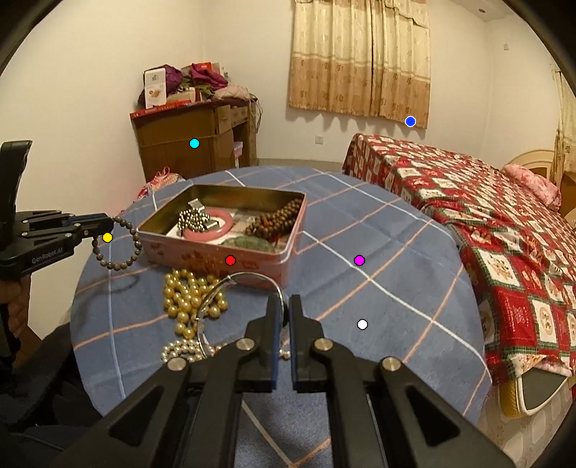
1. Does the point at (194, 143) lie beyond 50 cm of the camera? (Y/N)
Y
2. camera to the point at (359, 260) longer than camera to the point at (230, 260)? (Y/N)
Y
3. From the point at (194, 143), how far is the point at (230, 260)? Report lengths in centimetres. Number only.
120.5
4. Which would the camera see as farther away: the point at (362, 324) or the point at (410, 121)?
point at (410, 121)
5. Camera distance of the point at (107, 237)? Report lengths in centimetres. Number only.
28.7
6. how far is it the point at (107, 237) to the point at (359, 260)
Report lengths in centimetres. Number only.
39.5
